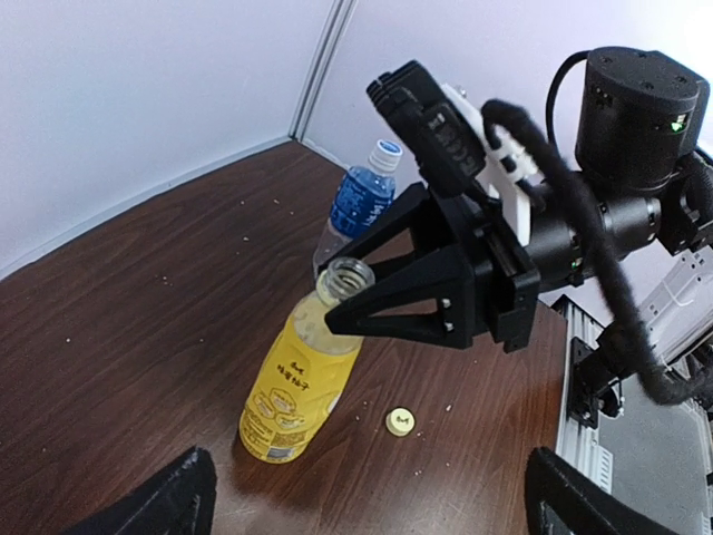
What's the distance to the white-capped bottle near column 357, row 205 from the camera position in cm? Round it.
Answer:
The depth is 41 cm.
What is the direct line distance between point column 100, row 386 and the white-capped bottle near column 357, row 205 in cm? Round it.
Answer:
Roughly 34 cm.
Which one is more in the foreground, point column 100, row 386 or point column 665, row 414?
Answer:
Point column 100, row 386 sits closer.
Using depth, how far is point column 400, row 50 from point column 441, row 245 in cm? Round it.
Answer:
Estimated: 61 cm.
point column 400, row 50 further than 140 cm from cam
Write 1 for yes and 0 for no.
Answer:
0
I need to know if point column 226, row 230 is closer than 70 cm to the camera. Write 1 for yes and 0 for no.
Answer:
1
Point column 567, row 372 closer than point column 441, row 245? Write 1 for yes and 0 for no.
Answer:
0
